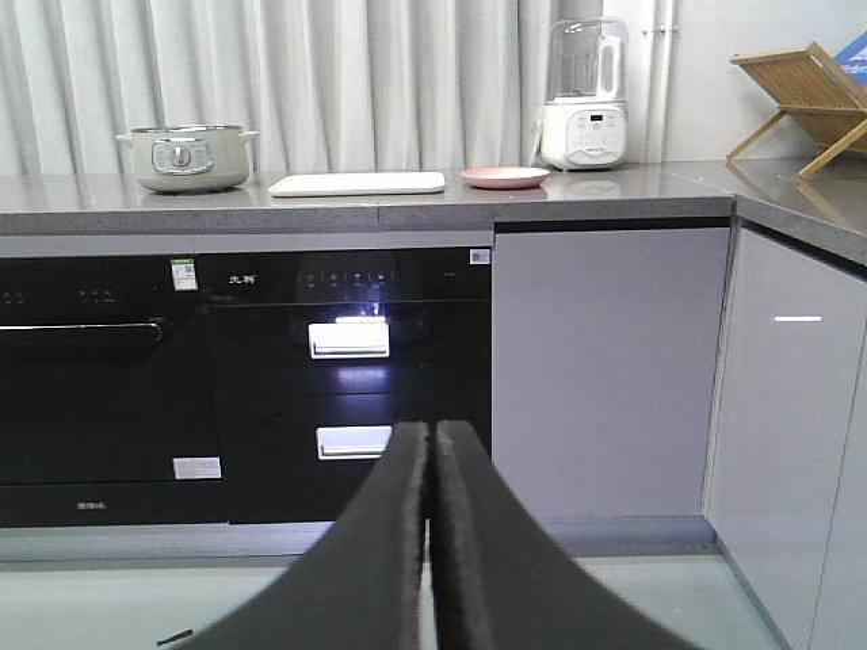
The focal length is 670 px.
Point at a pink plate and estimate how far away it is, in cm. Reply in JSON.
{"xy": [482, 176], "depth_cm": 154.4}
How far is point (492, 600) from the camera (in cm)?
6.6
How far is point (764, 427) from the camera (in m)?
1.217
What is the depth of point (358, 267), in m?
1.331
